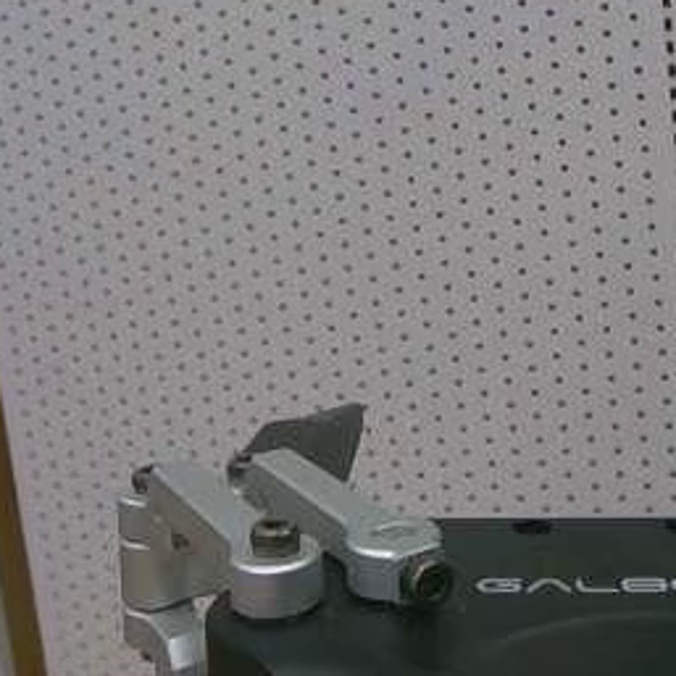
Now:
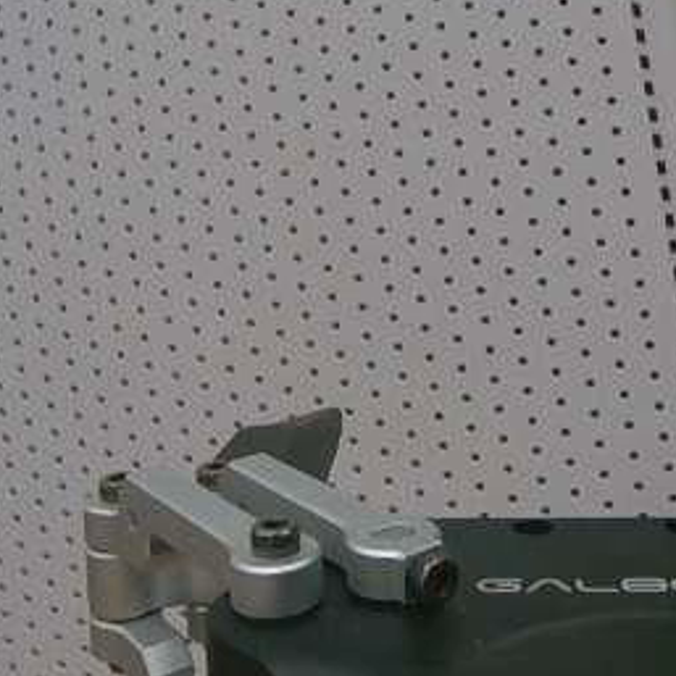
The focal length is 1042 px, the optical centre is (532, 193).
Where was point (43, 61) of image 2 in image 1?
[151, 66]
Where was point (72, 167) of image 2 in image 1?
[177, 160]
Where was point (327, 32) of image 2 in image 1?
[403, 65]
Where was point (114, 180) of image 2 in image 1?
[214, 175]
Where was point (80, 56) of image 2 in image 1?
[184, 65]
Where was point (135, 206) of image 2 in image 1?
[232, 198]
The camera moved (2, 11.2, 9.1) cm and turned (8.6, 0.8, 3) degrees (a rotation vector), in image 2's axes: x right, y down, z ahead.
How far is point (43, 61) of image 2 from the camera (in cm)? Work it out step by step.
Match in image 1: (151, 66)
Lens distortion: small
Without the rotation = (151, 66) rotated by (-8.6, -0.8, -3) degrees = (135, 243)
Shift in y = 243 - 61 = 182 px
Pixels from centre = 243 - 193 = 50 px
Depth = (focal length × move down - pixels from centre × move ahead) / shift = (1042 × 11.2 - 50 × 9.1) / 182 = (11670.4 - 455) / 182 = 11215.4 / 182 = 61.6 cm
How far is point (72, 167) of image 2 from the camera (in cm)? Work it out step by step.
Match in image 1: (177, 160)
Lens distortion: small
Without the rotation = (177, 160) rotated by (-8.6, -0.8, -3) degrees = (161, 336)
Shift in y = 336 - 167 = 169 px
Pixels from centre = 336 - 193 = 143 px
Depth = (focal length × move down - pixels from centre × move ahead) / shift = (1042 × 11.2 - 143 × 9.1) / 169 = (11670.4 - 1301.3) / 169 = 10369.1 / 169 = 61.4 cm
